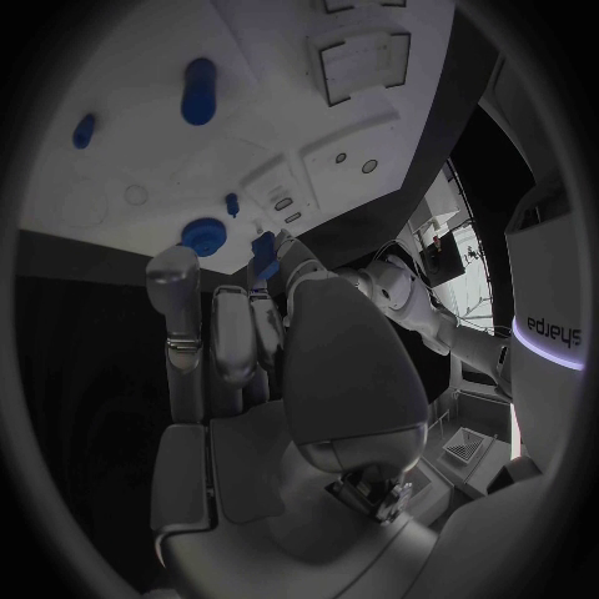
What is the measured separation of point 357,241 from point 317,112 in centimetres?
39.2

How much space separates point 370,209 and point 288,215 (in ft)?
0.604

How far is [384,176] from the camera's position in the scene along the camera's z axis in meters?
0.208

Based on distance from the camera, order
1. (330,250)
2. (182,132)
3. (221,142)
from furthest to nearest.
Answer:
(330,250), (221,142), (182,132)

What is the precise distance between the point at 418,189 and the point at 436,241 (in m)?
1.481

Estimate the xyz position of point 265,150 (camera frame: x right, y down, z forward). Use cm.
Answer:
(-2.8, -11.2, 13.4)

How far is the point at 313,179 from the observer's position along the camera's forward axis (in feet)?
0.595

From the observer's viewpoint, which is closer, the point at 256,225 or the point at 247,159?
the point at 247,159

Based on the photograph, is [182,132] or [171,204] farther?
[171,204]

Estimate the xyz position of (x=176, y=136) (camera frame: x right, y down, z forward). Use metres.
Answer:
(-0.088, -0.098, 0.085)

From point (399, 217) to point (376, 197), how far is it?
18.9 cm

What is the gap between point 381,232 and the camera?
457 mm

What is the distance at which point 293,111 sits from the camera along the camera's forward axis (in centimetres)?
10.6

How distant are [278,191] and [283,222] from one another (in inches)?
2.57

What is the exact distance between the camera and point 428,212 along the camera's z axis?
3.725ft

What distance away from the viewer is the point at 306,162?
0.156 metres

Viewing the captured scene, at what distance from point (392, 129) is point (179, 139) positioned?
8.01 inches

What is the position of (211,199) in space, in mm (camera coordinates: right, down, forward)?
(-92, -89, 161)

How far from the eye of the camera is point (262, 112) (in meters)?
0.100

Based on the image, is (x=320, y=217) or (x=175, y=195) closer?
(x=175, y=195)

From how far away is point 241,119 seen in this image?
0.097 meters

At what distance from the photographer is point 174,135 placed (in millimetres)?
83

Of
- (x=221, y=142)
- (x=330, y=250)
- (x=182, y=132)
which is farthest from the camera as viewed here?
(x=330, y=250)
